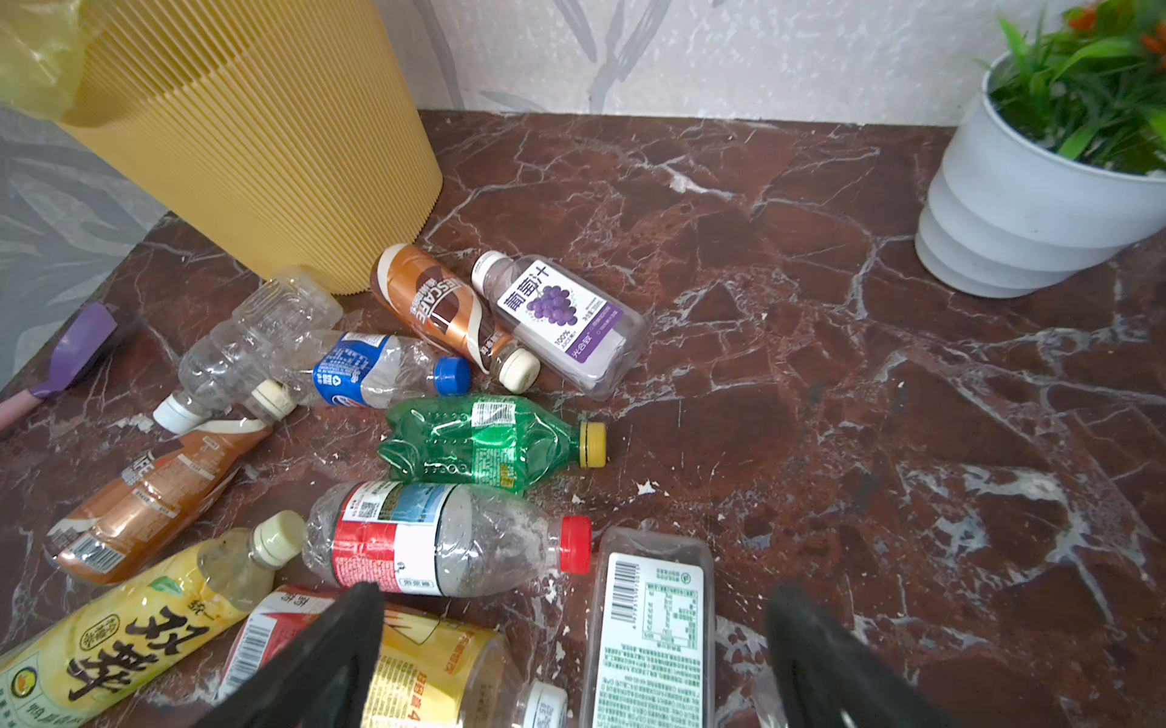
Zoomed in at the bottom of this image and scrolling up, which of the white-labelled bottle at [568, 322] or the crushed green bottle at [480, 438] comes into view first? The crushed green bottle
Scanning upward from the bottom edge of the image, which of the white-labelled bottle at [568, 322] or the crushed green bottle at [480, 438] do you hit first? The crushed green bottle
